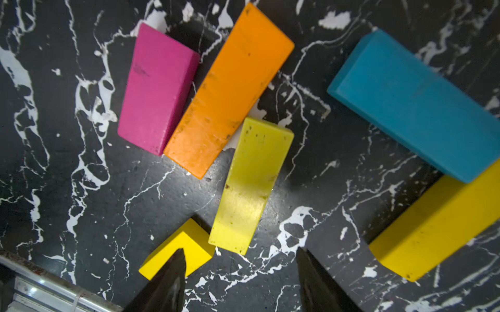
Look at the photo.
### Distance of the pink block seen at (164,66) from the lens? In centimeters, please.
9.1 cm

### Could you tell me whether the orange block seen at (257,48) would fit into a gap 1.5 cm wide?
no

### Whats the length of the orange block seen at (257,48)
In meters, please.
0.087 m

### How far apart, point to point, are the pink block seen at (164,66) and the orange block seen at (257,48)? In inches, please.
1.9 in

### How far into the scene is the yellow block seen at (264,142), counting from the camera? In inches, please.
3.7 in

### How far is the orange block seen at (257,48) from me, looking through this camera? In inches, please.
3.4 in

